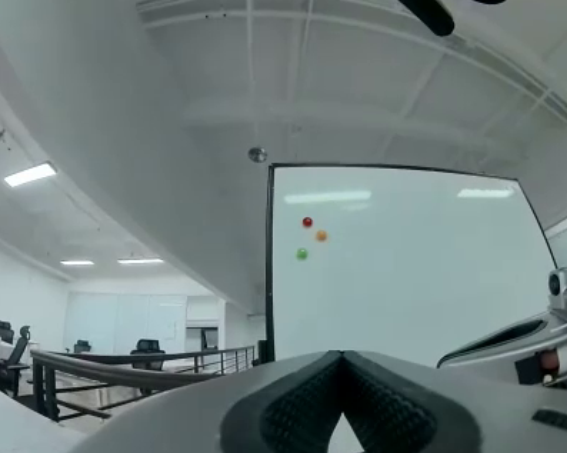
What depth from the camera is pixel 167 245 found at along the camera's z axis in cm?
256.5

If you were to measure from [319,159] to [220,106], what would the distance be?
4.856 feet

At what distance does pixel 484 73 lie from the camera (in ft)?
5.169

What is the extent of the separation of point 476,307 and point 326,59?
2514mm

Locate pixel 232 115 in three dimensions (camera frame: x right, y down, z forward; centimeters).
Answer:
(-66.1, -134.3, 256.8)

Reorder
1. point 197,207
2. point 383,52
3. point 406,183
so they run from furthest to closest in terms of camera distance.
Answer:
point 197,207 → point 383,52 → point 406,183

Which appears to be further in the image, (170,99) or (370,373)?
(170,99)

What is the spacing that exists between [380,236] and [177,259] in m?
2.758

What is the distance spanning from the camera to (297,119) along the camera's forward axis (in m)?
2.598

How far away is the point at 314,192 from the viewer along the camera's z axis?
27.55 inches

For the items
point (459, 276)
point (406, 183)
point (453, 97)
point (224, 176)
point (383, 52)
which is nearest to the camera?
point (459, 276)

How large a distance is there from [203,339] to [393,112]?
5.960 m

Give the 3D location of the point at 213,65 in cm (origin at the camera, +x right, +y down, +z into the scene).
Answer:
(-80.7, -168.2, 206.6)

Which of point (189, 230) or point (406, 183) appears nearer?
point (406, 183)

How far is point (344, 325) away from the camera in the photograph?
1.616 feet

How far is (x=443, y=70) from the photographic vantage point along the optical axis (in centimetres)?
174.9

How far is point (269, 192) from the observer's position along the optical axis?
717mm

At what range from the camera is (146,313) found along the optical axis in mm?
4842

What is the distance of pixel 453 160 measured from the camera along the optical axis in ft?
9.104

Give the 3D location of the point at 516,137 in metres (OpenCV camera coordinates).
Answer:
(3.561, -1.602, 2.081)

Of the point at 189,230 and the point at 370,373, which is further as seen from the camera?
the point at 189,230

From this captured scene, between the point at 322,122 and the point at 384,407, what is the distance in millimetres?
2930

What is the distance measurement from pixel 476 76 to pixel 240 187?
3.680m
